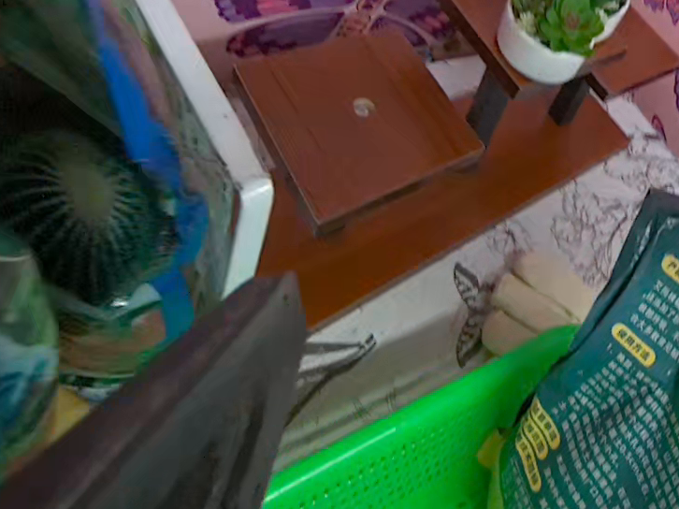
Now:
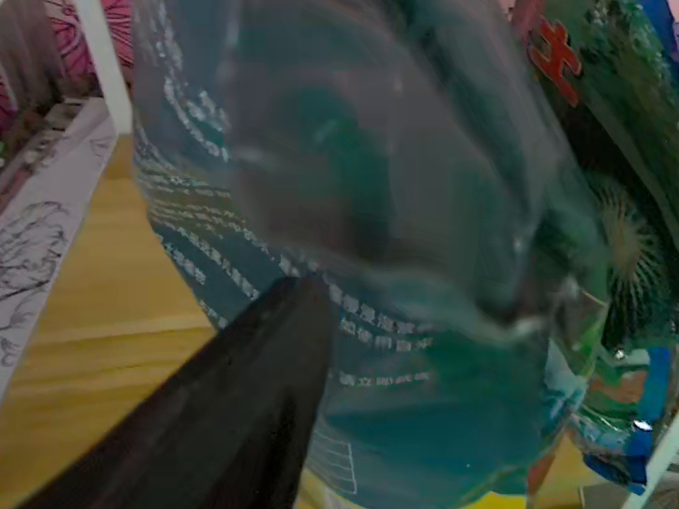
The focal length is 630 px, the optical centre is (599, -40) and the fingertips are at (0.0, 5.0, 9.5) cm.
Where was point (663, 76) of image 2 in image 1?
[71, 4]
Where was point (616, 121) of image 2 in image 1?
[53, 69]
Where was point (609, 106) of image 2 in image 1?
[38, 54]
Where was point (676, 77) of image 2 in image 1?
[80, 1]
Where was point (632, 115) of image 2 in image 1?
[64, 58]
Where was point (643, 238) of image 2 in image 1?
[115, 178]
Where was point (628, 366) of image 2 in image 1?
[134, 310]
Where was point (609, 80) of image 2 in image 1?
[26, 26]
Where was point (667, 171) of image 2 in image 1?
[104, 101]
